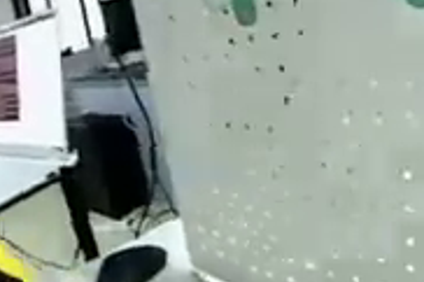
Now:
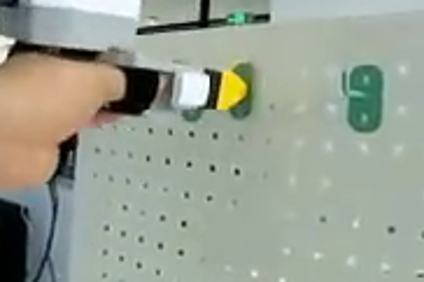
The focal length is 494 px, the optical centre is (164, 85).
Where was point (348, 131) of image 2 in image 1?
[408, 9]
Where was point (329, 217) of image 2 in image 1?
[411, 97]
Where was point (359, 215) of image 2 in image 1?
out of view
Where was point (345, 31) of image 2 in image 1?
out of view
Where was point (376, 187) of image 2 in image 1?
out of view
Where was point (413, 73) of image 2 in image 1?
out of view
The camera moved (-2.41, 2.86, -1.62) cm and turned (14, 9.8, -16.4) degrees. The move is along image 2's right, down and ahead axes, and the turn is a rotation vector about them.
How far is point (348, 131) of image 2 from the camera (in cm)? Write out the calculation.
Match in image 1: (408, 9)
Lens distortion: too large to triangulate
Depth by eye ≈ 31.4 cm
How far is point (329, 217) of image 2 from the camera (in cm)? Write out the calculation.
Match in image 1: (411, 97)
Lens distortion: too large to triangulate
Depth by eye ≈ 31.6 cm
